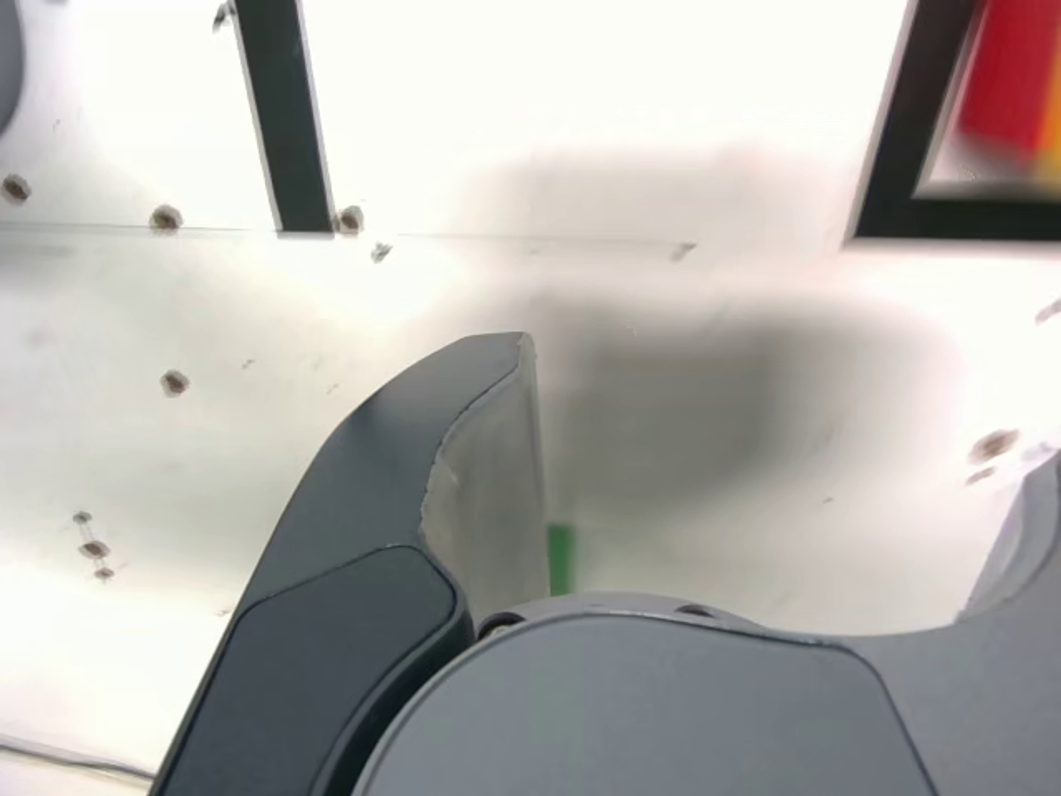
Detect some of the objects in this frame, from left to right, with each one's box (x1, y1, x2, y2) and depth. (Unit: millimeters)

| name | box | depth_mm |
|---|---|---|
| green block | [547, 524, 575, 595] | 283 |
| red block | [958, 0, 1061, 159] | 184 |

